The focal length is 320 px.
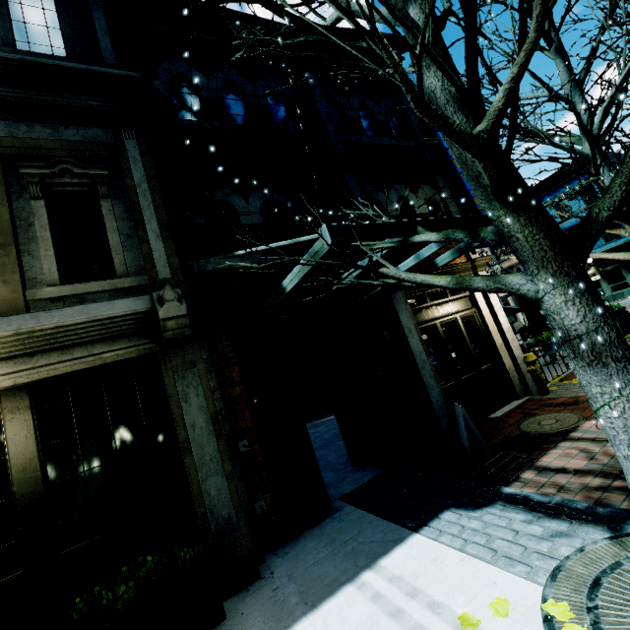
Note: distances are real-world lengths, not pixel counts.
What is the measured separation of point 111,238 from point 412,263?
420 centimetres

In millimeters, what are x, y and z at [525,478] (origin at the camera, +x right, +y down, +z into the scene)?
(2710, 2114, 4062)

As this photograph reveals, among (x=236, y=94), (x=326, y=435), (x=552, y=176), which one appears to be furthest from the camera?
(x=552, y=176)

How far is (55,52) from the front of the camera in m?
4.90

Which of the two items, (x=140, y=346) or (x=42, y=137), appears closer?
(x=140, y=346)

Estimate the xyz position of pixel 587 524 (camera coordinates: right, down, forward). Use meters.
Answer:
(2.52, 1.93, 2.91)

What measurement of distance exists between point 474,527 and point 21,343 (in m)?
5.26

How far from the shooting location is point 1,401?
338cm

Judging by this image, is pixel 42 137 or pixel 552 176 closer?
pixel 42 137

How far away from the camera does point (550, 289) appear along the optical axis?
1995mm

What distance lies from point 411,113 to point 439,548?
987 centimetres

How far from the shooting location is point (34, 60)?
4.28 m

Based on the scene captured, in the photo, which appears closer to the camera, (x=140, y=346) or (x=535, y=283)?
(x=535, y=283)

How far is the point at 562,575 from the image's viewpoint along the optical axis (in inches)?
96.3

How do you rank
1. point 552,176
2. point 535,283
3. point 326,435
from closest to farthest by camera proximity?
1. point 535,283
2. point 326,435
3. point 552,176

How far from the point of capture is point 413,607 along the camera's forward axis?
2639 millimetres

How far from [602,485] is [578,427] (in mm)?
1908

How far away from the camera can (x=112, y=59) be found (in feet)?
16.6

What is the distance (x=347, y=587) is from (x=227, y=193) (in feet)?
19.2

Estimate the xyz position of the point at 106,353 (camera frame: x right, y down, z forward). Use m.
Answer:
(-2.49, 0.46, 3.76)

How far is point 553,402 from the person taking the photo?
6.55m

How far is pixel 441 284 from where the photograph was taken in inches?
94.7

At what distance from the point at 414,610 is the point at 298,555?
6.03 ft
